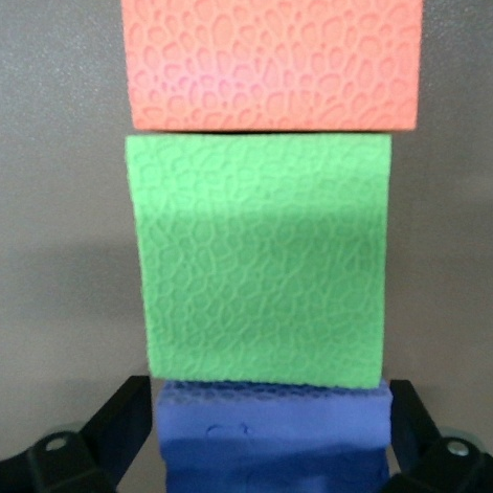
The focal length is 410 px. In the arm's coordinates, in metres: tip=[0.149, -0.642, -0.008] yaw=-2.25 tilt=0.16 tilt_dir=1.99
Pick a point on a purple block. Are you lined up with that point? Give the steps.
Purple block: at (271, 435)
Where the gripper would land: (271, 396)
Gap right in the picture ≈ 0.008 m
Gap up in the picture ≈ 0.025 m (measured in the arm's xy plane; from this camera angle, the point appears below the landing spot)
Picture right, in the arm's axes = (cos(yaw), sin(yaw)) = (cos(-2.25), sin(-2.25)) = (-0.628, -0.778)
Picture up, in the arm's axes = (-sin(yaw), cos(yaw)) = (0.778, -0.628)
Move = gap right * picture right + gap up * picture up = 0.008 * (-0.628, -0.778) + 0.025 * (0.778, -0.628) = (0.014, -0.022) m
Target = tip + move = (0.149, -0.642) + (0.014, -0.022) = (0.163, -0.664) m
Distance to move = sqrt(0.014^2 + (-0.022)^2) = 0.026 m
Lined up (within 0.02 m)? 0.026 >= 0.02, so no
